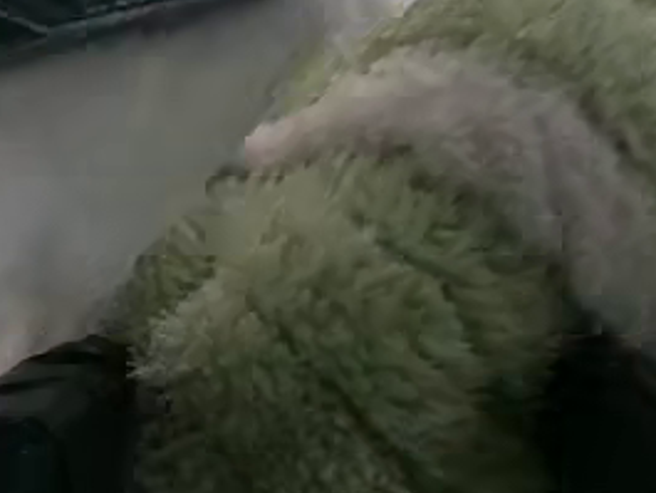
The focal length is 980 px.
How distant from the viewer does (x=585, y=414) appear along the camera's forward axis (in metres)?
0.082

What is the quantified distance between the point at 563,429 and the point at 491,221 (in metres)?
0.019

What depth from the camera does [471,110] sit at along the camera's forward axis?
0.272 feet

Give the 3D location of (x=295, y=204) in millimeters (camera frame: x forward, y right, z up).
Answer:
(87, -3, 4)

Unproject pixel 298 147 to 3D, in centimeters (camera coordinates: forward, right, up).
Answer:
(9.0, -0.3, 0.9)

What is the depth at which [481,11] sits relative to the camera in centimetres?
8.7

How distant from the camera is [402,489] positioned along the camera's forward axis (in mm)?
80

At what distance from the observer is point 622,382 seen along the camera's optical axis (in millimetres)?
79

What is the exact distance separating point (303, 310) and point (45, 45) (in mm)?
41

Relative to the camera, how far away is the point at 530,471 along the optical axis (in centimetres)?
8.5

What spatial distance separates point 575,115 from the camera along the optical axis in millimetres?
82

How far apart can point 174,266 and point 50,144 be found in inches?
0.95

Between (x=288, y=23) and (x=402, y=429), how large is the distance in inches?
1.67

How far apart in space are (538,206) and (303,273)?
20 millimetres

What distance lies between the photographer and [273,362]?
0.264ft

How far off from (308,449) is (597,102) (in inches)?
1.45

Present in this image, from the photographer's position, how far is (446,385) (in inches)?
3.09

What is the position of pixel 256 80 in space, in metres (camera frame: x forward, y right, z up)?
(0.098, -0.007, 0.016)
